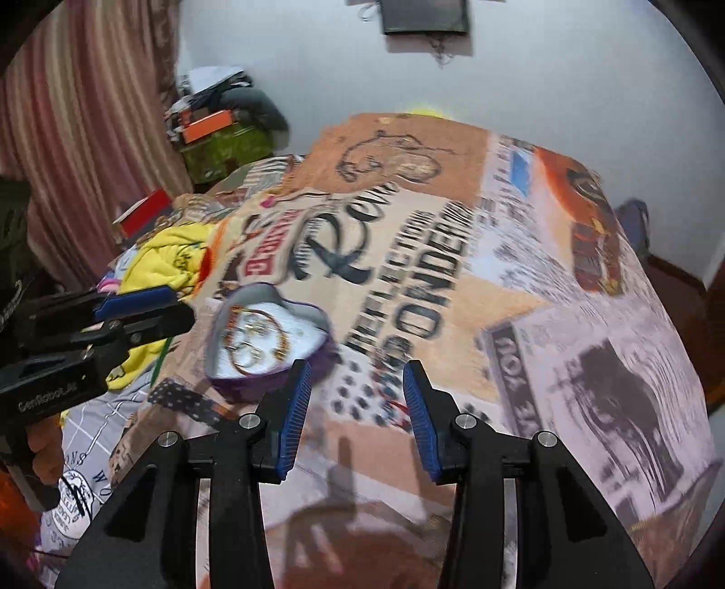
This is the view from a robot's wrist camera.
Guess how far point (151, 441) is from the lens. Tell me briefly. Estimated at 17.7 centimeters.
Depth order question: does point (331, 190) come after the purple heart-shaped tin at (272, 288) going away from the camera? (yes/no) yes
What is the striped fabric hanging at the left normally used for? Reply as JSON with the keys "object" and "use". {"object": "curtain", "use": "covering a window or opening to block light and give privacy"}
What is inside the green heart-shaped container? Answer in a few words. It's purple, not green; it holds ring-shaped items.
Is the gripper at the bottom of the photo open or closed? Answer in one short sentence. The gripper is open.
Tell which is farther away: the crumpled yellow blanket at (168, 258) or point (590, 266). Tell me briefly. The more distant is the crumpled yellow blanket at (168, 258).
